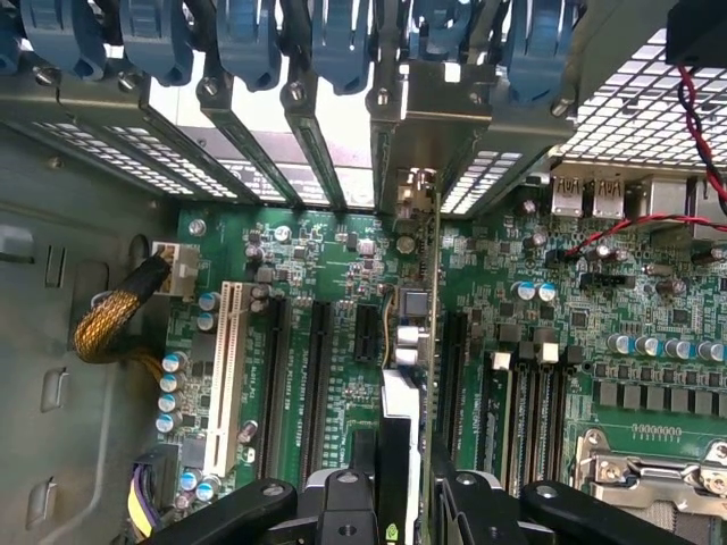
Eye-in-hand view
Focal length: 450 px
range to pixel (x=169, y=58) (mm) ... 96
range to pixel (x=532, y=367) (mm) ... 202
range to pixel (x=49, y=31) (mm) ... 93
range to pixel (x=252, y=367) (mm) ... 211
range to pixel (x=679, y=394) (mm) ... 199
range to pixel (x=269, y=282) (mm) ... 213
